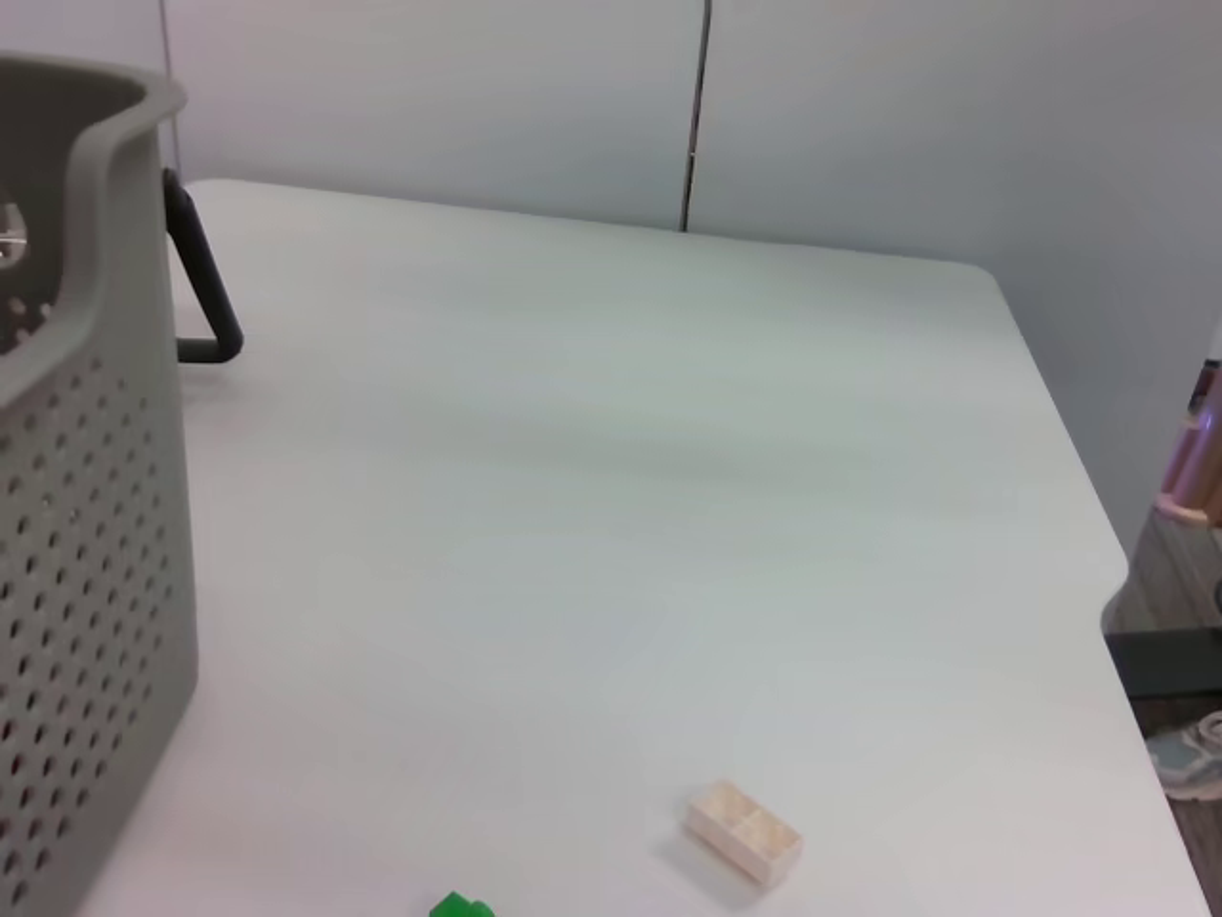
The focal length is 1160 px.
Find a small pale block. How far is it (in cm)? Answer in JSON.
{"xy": [728, 820], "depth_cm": 33.6}
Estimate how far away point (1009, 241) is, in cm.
82.0
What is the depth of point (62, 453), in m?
0.265
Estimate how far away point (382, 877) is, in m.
0.323
